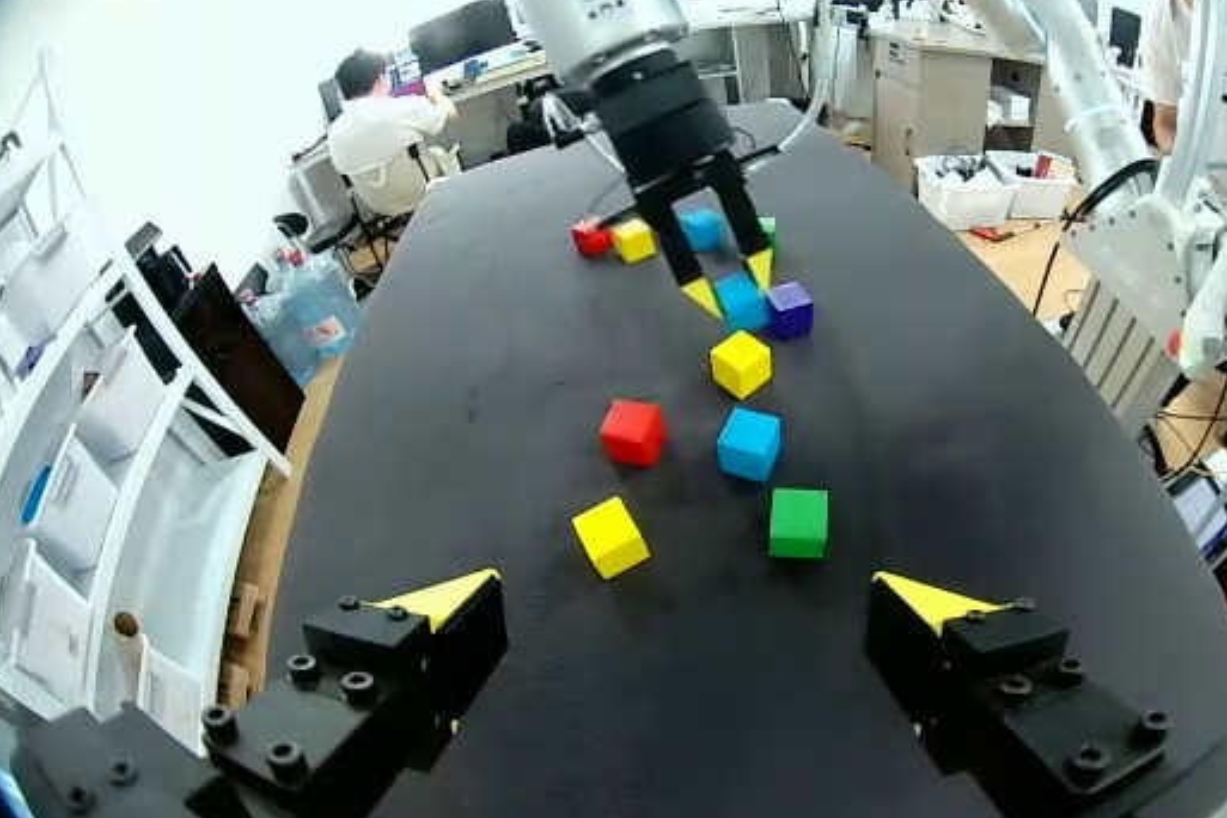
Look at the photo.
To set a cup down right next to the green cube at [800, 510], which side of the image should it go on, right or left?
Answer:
Right
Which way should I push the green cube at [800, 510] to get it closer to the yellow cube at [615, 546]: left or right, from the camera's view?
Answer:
Left
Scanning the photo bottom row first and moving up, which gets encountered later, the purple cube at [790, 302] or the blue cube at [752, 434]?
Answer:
The purple cube
